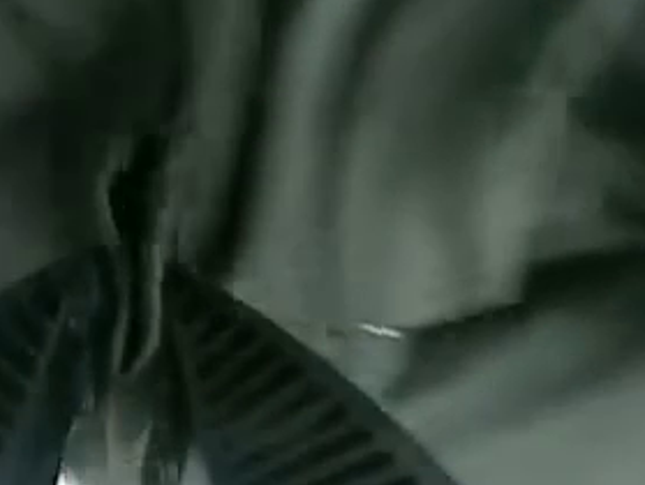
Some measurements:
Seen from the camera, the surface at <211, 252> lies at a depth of 14.8 cm.
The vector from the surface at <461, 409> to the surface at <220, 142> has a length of 6.3 cm.
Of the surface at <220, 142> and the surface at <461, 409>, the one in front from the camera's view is the surface at <220, 142>.
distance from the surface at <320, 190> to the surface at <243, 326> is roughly 3.4 cm
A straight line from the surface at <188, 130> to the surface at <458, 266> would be 4.7 cm long.
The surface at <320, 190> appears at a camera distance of 14.9 cm.
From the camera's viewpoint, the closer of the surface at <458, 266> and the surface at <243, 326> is the surface at <243, 326>.
